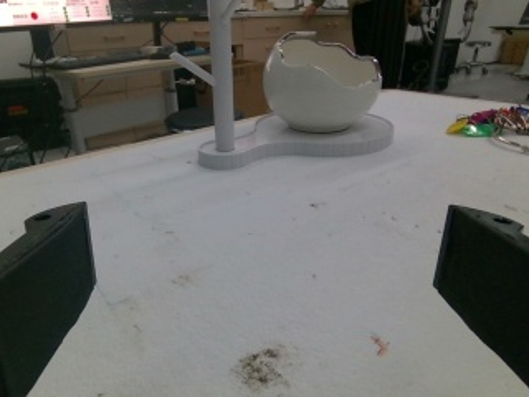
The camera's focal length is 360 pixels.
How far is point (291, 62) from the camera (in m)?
0.440
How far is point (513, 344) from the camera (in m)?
0.073
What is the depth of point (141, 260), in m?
0.234
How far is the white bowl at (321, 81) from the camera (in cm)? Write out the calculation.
True size ≈ 12.4 cm
Opposite edges: (267, 65), (369, 108)
Size in the image = sqrt((369 - 267)^2 + (108 - 65)^2) = 111 px
Depth = focal length * true size / size in the image = 360 * 12.4 / 111 = 40.2 cm
